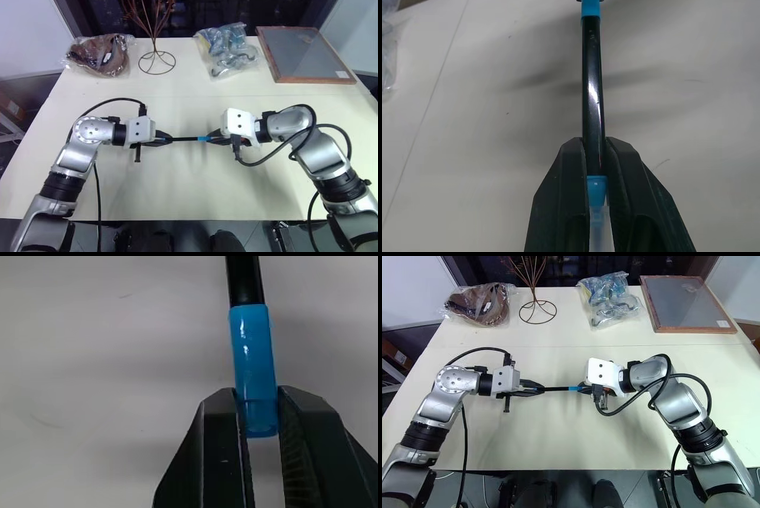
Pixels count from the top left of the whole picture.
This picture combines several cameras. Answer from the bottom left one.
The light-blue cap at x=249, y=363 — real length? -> about 3.2 cm
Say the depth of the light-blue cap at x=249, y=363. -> about 9.9 cm
